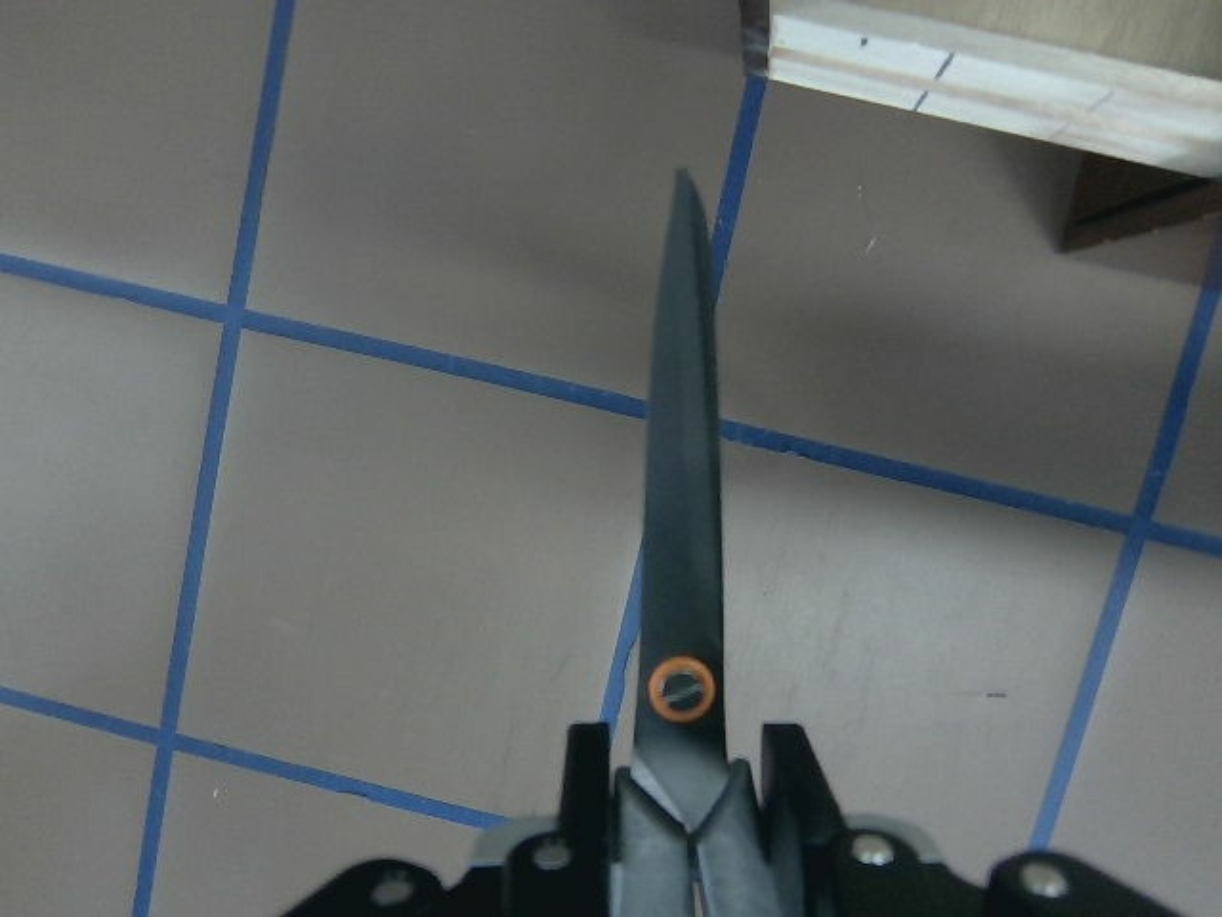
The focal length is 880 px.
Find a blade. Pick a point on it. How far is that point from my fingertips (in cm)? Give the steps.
Where the fingertips would meet: at (684, 779), depth ≈ 16.0 cm
Blade: at (680, 755), depth ≈ 14.6 cm
Forward = object depth − fingertip depth = 14.6 − 16.0 = -1.4 cm
Right of the fingertips ≈ -0.2 cm
Down from the fingertips ≈ -0.9 cm
Total distance = √(forward² + right² + down²) = √((-1.4)² + (-0.2)² + (-0.9)²) = 1.7 cm
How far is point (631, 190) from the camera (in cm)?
44.3
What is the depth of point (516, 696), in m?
0.48
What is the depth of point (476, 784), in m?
0.49
